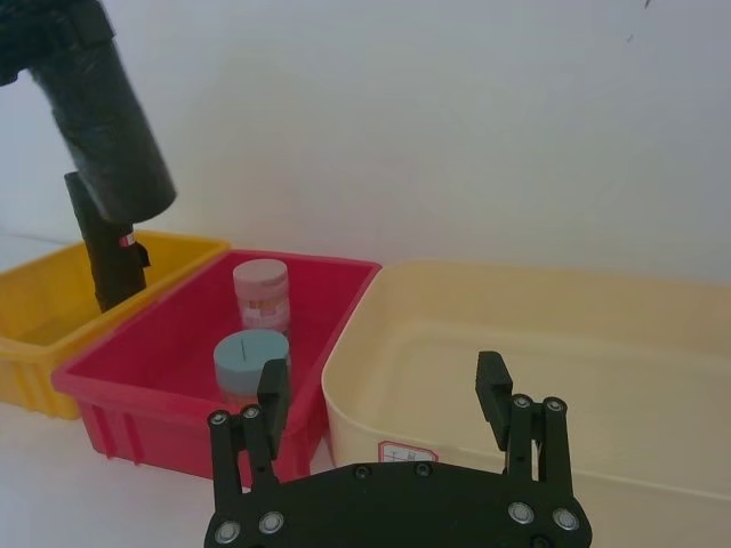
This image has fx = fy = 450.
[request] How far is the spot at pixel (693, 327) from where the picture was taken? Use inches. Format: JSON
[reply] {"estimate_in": 16.7}
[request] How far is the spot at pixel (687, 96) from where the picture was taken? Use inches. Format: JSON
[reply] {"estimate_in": 15.5}
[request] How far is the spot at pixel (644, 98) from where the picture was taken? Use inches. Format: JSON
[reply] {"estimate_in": 16.0}
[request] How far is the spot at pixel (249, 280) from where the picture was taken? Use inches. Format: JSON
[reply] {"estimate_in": 15.7}
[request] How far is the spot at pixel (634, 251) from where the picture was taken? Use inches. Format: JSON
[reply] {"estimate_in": 18.4}
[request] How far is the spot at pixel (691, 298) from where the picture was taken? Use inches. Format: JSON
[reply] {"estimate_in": 16.4}
